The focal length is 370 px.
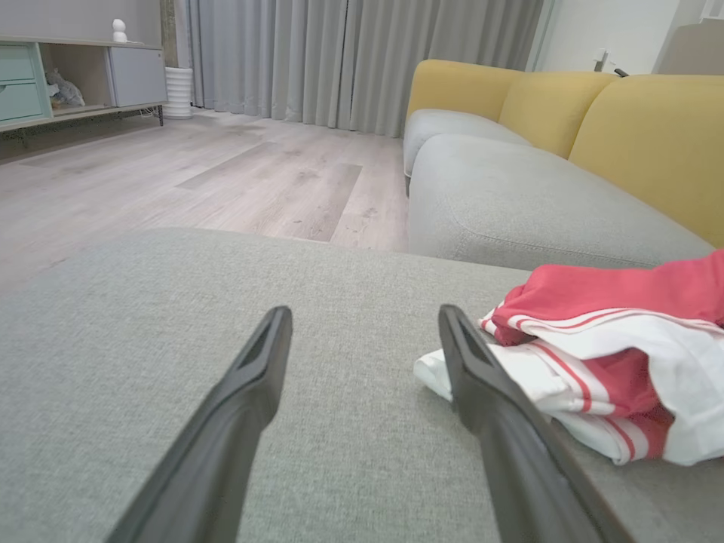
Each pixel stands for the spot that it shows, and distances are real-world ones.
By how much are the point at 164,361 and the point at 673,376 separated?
0.273 m

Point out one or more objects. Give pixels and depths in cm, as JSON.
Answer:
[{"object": "garment", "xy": [634, 363], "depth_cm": 19.4}]

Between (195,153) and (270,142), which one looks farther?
(270,142)

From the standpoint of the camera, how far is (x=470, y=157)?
1.028 m

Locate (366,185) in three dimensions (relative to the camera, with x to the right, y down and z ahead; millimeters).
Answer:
(23, -442, 1939)

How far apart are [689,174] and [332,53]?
305.7cm

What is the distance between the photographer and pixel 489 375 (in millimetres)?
77

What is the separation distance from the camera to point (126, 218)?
1.230 m

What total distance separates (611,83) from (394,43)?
227.4 centimetres

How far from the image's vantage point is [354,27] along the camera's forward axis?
3.128 m

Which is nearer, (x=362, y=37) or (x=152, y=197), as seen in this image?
(x=152, y=197)

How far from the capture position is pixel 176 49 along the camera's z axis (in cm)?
280.8

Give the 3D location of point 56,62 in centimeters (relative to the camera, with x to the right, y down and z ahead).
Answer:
(-168.8, -115.5, 200.7)

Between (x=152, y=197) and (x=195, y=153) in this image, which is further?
(x=195, y=153)

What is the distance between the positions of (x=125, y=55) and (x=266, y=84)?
4.727 ft

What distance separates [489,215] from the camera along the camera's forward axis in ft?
2.119

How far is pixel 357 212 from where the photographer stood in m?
1.574

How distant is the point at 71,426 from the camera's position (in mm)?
177
